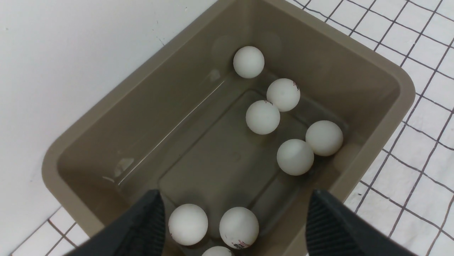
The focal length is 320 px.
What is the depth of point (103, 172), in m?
0.356
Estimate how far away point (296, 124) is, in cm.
40.8
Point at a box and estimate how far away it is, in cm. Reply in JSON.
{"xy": [163, 138], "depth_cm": 39.8}
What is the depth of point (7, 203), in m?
0.300
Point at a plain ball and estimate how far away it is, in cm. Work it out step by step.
Position in the image: (324, 133)
Opposite edges: (314, 123), (335, 152)
Span in the image = sqrt((335 - 314)^2 + (152 - 123)^2) = 36 px
Real span ≈ 4.1 cm
Depth = focal length * real span / span in the image = 320 * 4.1 / 36 = 36.4 cm
